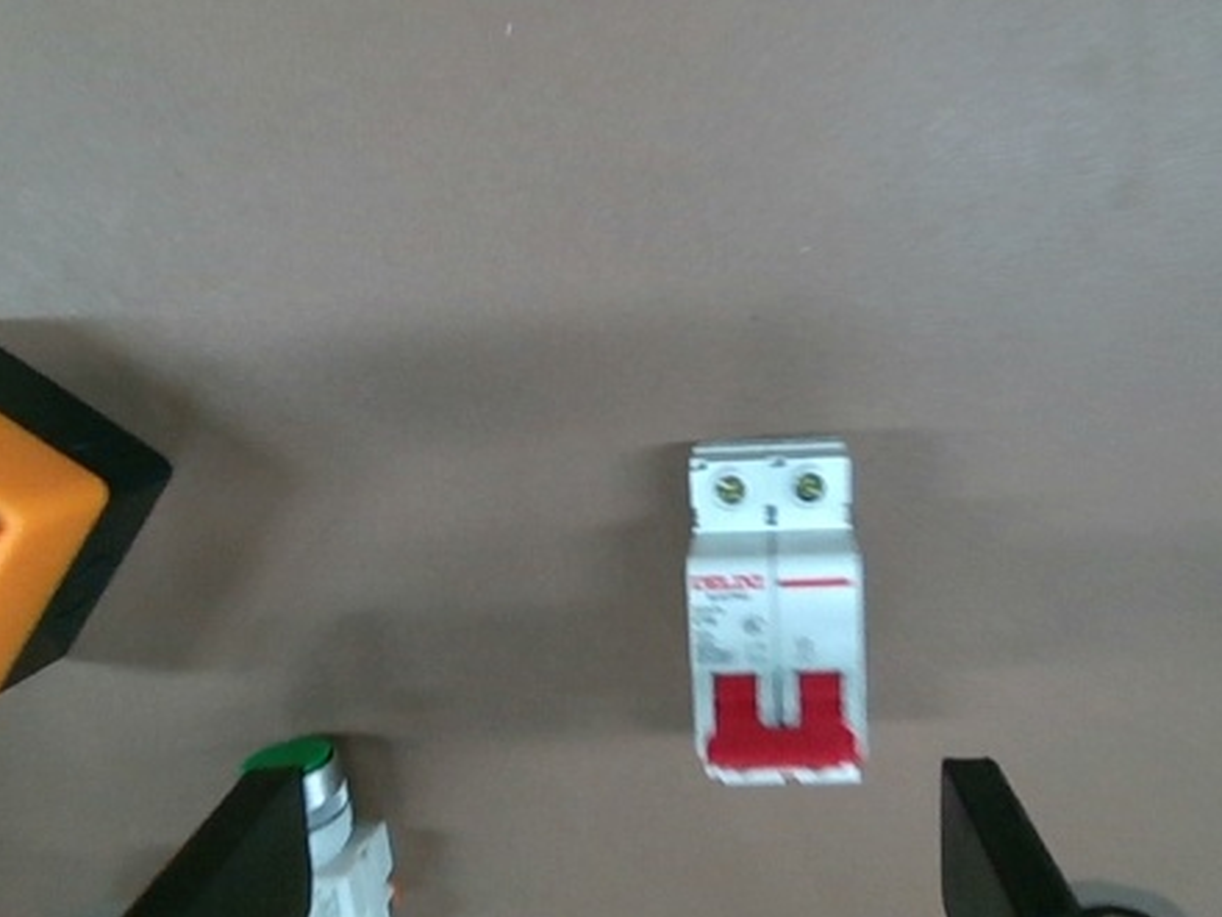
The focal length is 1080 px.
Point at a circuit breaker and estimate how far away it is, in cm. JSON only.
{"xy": [776, 615], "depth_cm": 22.6}
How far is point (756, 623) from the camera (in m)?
0.23
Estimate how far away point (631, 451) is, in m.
0.29
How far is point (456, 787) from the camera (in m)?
0.30
